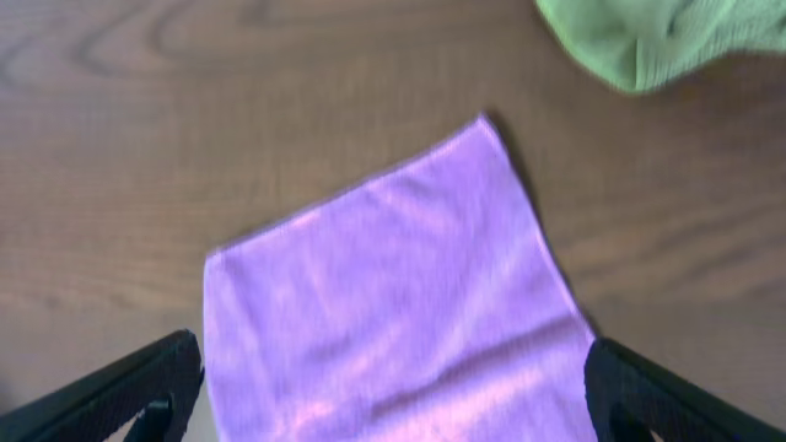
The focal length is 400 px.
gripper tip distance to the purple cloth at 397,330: 20.1 cm
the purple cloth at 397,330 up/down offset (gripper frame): down 12.3 cm
